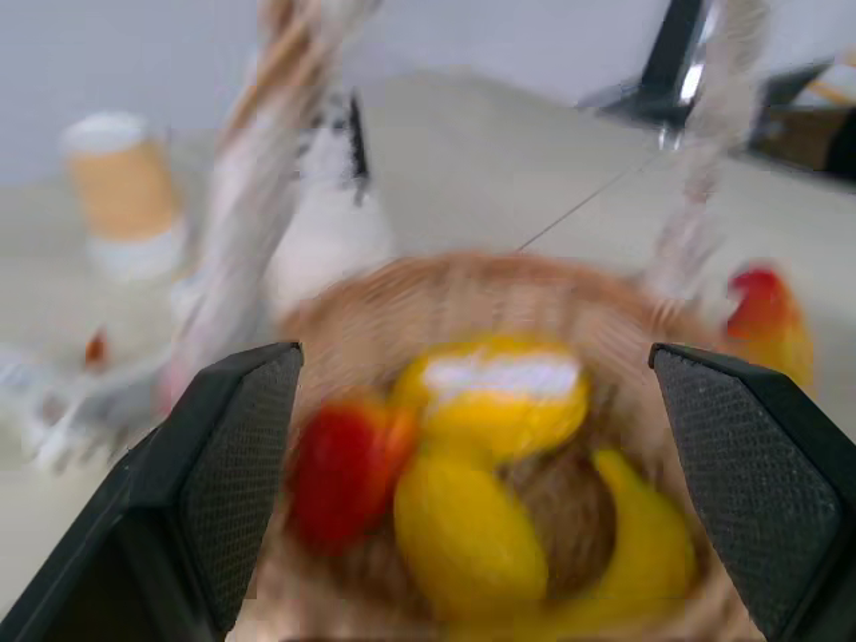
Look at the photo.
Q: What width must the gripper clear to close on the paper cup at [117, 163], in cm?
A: roughly 6.5cm
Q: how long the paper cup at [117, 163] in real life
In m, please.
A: around 0.122m
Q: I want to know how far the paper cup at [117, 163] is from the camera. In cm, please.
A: I'd estimate 36.6cm.
